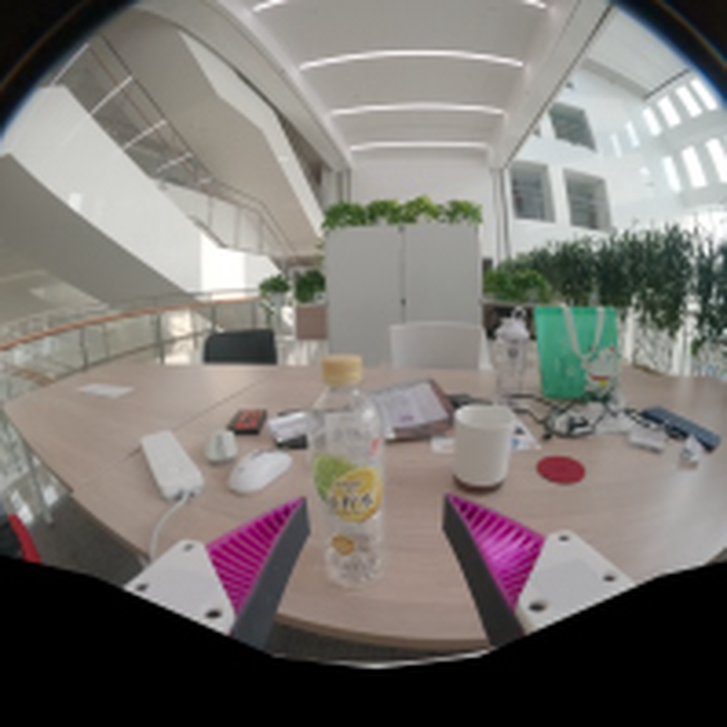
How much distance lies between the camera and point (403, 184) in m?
7.205

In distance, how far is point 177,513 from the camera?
0.359 m

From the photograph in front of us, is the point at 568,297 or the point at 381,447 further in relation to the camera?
the point at 568,297

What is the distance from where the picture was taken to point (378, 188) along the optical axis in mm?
7361

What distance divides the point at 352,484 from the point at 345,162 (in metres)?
8.819

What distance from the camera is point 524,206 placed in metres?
6.156

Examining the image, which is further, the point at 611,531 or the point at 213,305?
the point at 213,305

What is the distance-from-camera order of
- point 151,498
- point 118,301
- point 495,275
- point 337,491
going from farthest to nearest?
point 118,301, point 495,275, point 151,498, point 337,491

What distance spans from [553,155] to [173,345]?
8794mm

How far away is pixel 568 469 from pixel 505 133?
25.908 ft

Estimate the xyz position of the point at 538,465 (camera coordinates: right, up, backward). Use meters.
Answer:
(0.288, -0.166, -0.450)

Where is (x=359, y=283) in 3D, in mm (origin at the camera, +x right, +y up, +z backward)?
(-41, 818, -3185)

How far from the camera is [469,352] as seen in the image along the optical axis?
1199mm

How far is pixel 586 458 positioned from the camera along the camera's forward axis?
0.442 meters

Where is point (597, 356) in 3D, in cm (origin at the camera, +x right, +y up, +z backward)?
(61.1, 2.7, -67.5)

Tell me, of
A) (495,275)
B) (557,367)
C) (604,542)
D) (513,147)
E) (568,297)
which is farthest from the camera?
(513,147)

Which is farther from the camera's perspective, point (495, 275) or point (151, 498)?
point (495, 275)

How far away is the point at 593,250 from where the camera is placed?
3212 millimetres

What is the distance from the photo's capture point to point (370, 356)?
3.298m

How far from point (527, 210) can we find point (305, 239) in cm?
528.5

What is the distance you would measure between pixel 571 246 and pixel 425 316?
273.0cm

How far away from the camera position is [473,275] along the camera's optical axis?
2.964 meters

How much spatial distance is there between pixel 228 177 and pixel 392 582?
23.401ft
